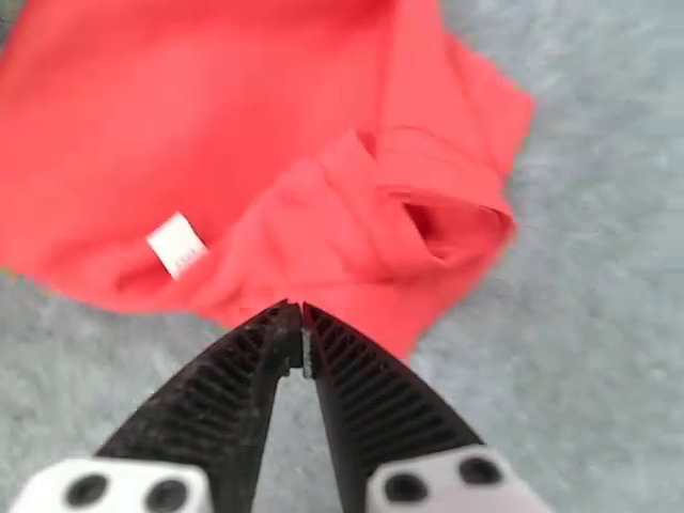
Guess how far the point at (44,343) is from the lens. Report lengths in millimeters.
Depth: 188 millimeters.
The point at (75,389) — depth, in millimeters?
Around 194 millimeters.
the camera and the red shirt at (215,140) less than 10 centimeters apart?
no
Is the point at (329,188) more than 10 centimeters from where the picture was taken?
yes
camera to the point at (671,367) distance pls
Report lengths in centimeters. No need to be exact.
Roughly 24 centimeters from the viewpoint.
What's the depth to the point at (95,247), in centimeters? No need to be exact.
That's 17 centimeters.
